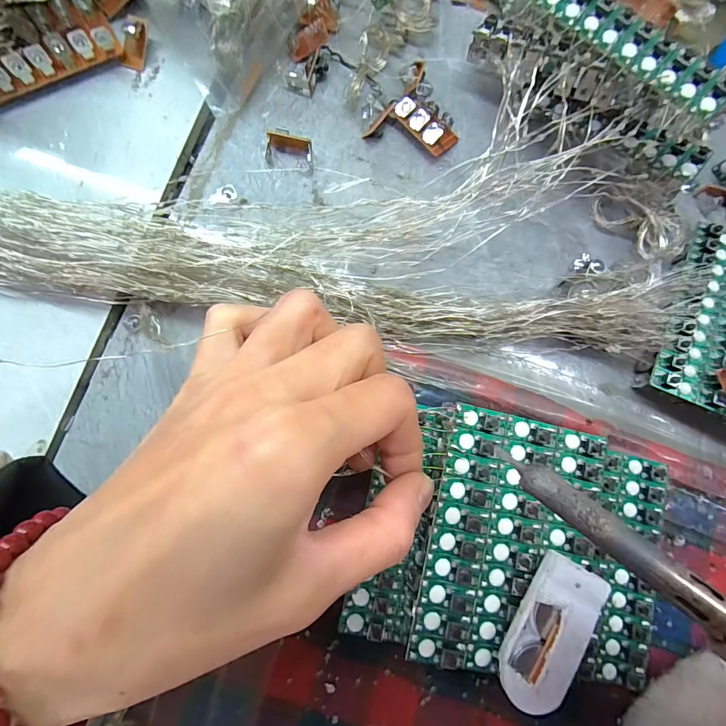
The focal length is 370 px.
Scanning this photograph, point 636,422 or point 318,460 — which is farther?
point 636,422

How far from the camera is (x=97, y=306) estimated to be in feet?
0.548

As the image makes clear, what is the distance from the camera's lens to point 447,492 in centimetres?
14.2

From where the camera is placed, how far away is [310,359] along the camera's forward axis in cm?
11.1

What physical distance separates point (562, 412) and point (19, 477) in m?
0.215

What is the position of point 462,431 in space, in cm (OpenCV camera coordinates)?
(3.9, 2.7, 14.6)

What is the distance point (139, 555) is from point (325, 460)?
45 mm

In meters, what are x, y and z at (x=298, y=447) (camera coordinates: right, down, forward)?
(-0.015, 0.019, 0.085)

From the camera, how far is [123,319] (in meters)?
0.170

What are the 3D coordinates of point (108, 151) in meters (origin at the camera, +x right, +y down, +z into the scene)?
(-0.121, -0.100, 0.176)

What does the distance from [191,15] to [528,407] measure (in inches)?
9.48

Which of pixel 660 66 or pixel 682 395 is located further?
pixel 682 395

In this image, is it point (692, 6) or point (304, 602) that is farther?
point (692, 6)

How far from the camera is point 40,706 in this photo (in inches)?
3.05

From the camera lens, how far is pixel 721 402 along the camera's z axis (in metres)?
0.173

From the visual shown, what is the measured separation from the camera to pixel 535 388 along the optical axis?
0.187 metres

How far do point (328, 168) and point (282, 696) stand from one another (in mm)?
242

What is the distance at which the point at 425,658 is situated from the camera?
0.135m

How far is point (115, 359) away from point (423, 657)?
176 mm

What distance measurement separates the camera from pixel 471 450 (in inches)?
5.73

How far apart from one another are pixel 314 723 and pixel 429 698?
0.050 metres

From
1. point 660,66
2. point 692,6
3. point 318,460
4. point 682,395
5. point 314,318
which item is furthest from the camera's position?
point 692,6

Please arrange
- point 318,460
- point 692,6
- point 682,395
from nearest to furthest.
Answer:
1. point 318,460
2. point 682,395
3. point 692,6
